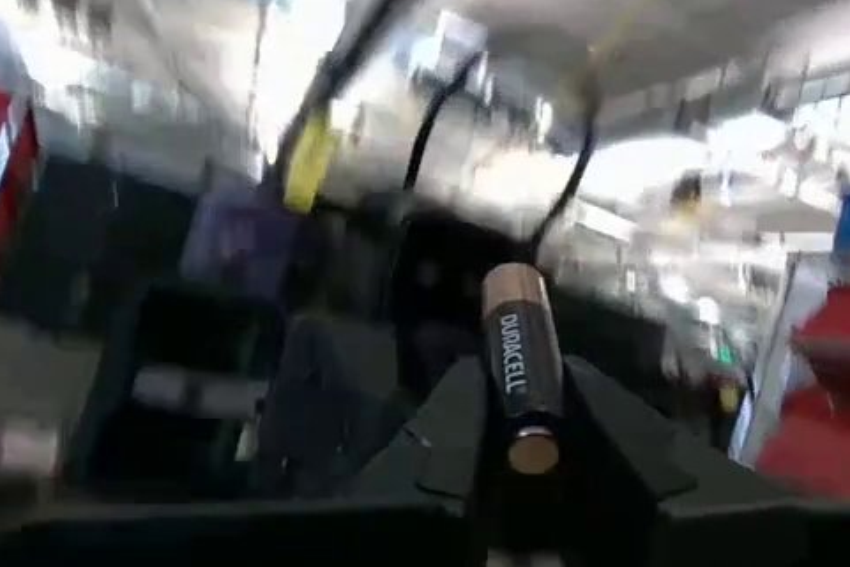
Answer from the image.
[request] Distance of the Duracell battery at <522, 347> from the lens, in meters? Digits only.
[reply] 0.098
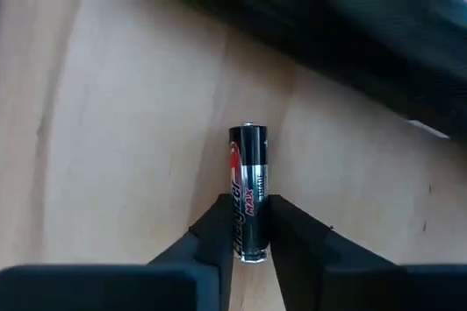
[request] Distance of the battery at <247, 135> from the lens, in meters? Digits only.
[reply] 0.100
